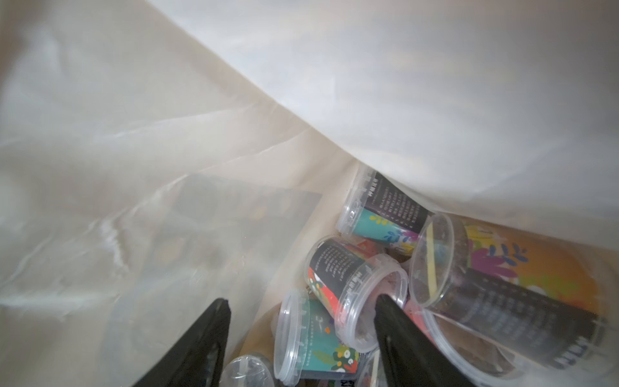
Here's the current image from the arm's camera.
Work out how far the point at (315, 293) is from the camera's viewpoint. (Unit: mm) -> 196
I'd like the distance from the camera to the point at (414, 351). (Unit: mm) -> 64
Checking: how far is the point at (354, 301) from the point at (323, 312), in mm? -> 48
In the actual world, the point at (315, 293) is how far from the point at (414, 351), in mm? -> 141
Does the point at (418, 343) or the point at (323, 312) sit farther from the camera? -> point at (323, 312)
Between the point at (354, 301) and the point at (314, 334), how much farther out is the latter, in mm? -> 28
